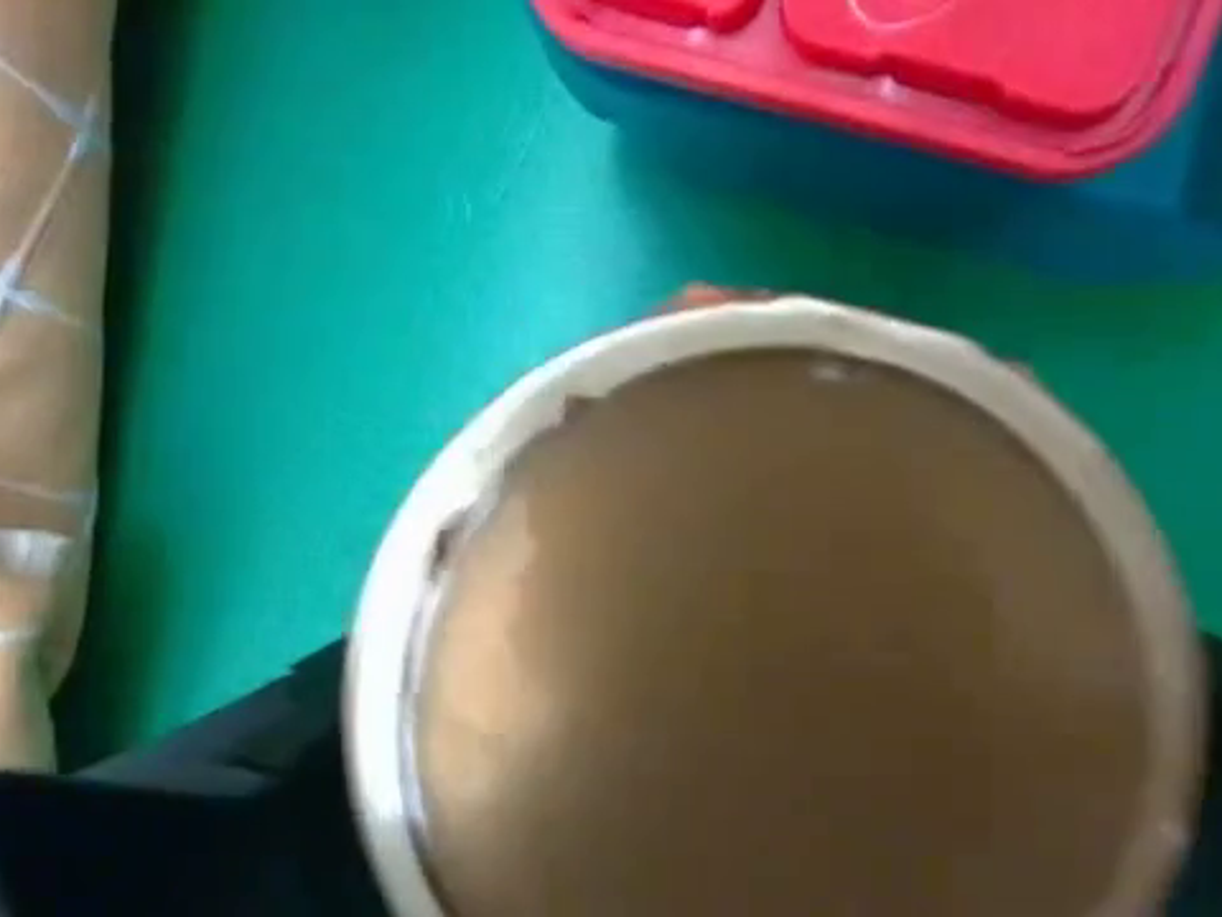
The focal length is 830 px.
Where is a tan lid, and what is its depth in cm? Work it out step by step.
Location: (795, 686)
Endpoints: (362, 608), (1182, 608)
Apparent size = 1182 - 362 = 820 px
Physical size ~ 5.7 cm
Distance from the camera = focal length * physical size / apparent size = 830 * 5.7 / 820 = 5.8 cm
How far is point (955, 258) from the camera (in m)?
0.17
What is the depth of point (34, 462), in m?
0.14
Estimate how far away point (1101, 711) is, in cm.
5.6
